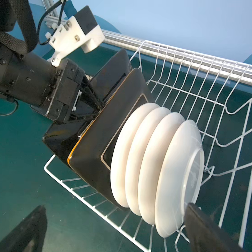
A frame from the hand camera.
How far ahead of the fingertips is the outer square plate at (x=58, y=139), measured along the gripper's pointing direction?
13.2 centimeters
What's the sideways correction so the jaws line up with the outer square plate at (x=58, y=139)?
7.7 centimeters to the left
